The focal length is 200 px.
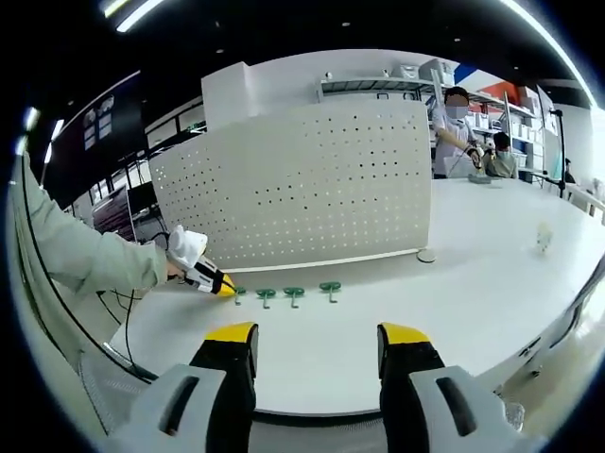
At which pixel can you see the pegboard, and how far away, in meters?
[302,178], 0.407 meters

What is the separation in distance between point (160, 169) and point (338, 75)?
9.190ft

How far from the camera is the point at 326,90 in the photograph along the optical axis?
211.0 centimetres

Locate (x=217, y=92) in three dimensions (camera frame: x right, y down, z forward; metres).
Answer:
(-1.380, -2.028, 2.118)

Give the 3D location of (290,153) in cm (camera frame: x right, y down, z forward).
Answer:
(-4.7, -16.1, 38.5)

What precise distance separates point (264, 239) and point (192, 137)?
3.87 meters

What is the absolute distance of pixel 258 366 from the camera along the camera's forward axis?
0.26m

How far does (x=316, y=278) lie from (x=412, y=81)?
8.822ft

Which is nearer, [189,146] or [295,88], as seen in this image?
[189,146]

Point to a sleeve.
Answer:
[84,255]

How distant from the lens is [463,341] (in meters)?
0.22

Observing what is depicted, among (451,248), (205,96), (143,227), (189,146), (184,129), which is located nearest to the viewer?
(189,146)

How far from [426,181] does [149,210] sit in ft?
10.02

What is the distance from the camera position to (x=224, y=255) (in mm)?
501

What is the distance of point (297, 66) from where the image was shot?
6.983 ft

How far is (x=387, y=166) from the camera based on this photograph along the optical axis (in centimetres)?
38.7

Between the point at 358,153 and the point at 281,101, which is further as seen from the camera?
the point at 281,101

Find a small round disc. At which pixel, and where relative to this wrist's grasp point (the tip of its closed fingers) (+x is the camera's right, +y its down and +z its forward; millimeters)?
(425,255), offset (272, 3, 320)

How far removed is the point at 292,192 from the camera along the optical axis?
1.382ft

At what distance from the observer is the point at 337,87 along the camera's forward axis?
80.24 inches
